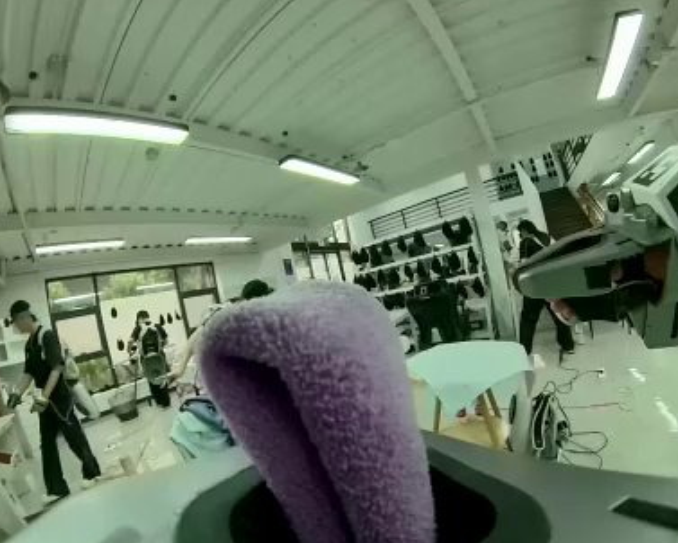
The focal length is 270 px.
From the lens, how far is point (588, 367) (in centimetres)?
184.9

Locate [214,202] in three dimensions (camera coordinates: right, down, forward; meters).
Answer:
(-1.847, -1.053, 3.857)

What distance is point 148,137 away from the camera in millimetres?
1568

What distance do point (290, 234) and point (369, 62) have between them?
4007 mm

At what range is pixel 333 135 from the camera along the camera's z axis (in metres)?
2.90

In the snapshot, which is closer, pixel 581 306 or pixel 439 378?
pixel 581 306

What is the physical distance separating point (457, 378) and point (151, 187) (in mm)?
3655

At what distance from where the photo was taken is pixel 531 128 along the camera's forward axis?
3.06 m

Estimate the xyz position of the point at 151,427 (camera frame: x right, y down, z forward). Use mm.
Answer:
(-2563, 2045, 2925)

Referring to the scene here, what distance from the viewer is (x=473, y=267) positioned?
11.341 feet

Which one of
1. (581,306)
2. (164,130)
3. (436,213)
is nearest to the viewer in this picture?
(581,306)

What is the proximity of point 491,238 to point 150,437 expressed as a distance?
5278 millimetres

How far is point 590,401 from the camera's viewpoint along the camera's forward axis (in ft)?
4.54

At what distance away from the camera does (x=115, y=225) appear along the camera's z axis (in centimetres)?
303.1

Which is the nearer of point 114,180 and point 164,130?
point 164,130

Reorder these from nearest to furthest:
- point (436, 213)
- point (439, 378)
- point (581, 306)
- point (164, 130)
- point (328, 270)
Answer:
point (581, 306) < point (439, 378) < point (164, 130) < point (436, 213) < point (328, 270)

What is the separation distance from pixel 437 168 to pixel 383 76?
2.29 meters

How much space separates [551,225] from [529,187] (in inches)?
39.30

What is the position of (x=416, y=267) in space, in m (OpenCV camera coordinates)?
(1.137, -0.076, 3.905)

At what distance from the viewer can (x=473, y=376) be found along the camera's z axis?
3.309ft

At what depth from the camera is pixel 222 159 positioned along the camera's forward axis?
2.82 meters

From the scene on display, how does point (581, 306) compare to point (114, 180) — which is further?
point (114, 180)

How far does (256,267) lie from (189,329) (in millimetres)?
2018
